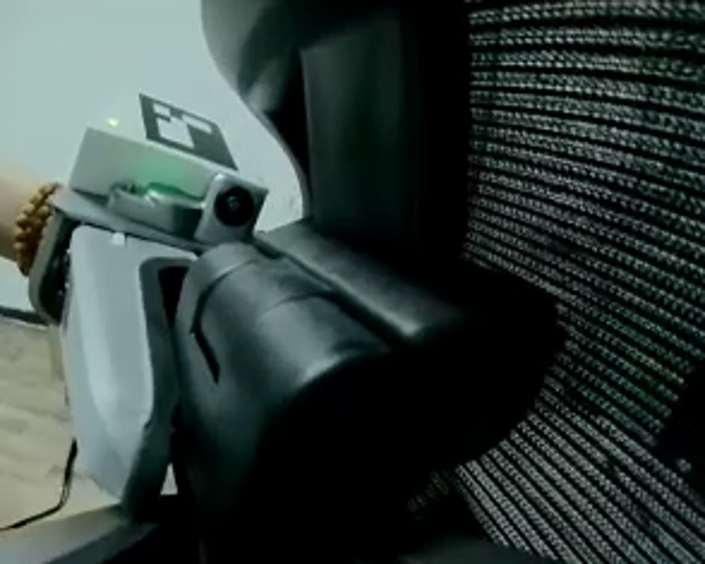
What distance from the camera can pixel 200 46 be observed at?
169.5cm

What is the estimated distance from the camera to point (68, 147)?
161.6 centimetres

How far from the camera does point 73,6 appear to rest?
1.395 metres

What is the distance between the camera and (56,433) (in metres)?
1.123

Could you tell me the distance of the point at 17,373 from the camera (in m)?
1.342

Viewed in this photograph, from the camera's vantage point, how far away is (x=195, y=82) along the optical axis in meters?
1.739

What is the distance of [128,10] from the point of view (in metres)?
1.518

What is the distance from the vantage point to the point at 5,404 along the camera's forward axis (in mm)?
1125

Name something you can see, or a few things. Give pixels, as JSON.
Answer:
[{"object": "thick black back support", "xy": [315, 368]}]
